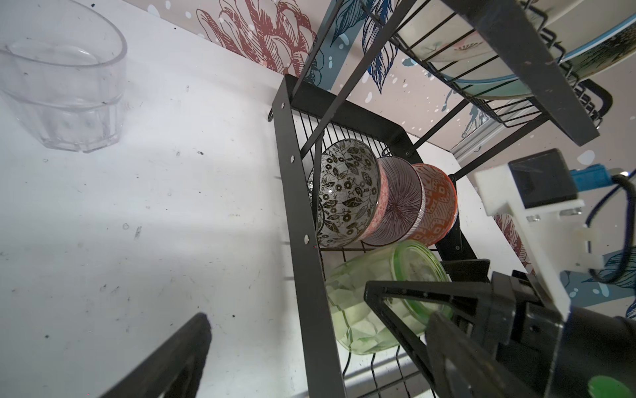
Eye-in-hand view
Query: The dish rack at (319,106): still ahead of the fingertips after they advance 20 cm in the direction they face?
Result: yes
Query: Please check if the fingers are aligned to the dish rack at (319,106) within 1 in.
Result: no
